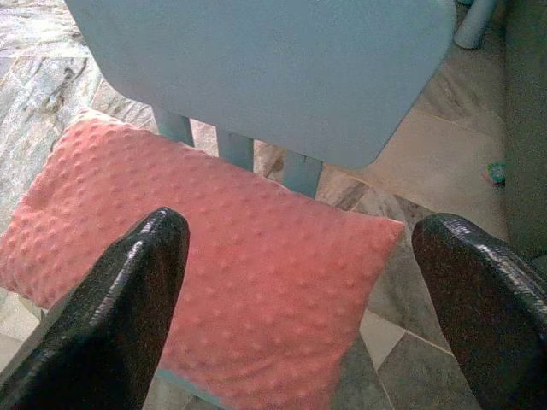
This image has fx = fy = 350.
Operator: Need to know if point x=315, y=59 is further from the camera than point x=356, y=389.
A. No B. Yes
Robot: A. No
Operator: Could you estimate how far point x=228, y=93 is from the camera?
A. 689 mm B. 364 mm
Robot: B. 364 mm
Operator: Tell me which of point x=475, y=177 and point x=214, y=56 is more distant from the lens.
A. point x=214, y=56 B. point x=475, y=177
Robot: B. point x=475, y=177
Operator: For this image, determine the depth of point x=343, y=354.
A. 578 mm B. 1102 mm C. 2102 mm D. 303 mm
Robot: D. 303 mm
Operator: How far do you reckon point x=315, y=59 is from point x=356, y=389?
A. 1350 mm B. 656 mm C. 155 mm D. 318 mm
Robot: B. 656 mm
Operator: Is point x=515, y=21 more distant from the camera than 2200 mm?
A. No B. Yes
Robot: A. No
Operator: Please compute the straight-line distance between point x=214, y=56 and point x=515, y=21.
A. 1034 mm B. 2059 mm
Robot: A. 1034 mm
